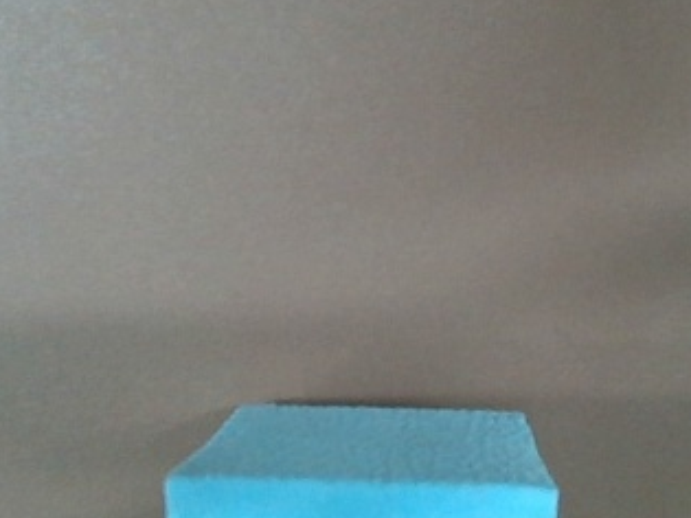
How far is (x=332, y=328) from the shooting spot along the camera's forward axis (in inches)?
7.06

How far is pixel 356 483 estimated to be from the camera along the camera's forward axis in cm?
12.3

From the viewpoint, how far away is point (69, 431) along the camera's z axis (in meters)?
0.188

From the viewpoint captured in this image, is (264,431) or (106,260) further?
(106,260)

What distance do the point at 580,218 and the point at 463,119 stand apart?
0.031 m

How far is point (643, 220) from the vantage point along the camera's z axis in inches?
6.67

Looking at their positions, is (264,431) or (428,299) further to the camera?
(428,299)

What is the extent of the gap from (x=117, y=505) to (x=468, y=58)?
0.121 m

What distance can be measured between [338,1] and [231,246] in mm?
54

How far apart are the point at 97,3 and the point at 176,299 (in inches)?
2.43

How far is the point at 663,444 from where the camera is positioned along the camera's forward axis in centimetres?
17.6

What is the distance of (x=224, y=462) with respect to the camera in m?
0.134

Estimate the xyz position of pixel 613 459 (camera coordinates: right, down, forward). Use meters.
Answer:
(0.057, 0.043, 0.178)

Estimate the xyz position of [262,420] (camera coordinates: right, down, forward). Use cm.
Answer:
(-1.5, 3.0, 16.3)

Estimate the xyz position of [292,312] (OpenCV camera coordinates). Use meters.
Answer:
(-0.011, 0.011, 0.180)

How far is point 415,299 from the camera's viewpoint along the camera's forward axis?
177mm

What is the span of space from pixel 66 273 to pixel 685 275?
0.422 feet

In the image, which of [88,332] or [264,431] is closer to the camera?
[264,431]

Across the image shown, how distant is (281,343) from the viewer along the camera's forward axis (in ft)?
0.593

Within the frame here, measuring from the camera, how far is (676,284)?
0.171m

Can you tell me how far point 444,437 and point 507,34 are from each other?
0.080 m
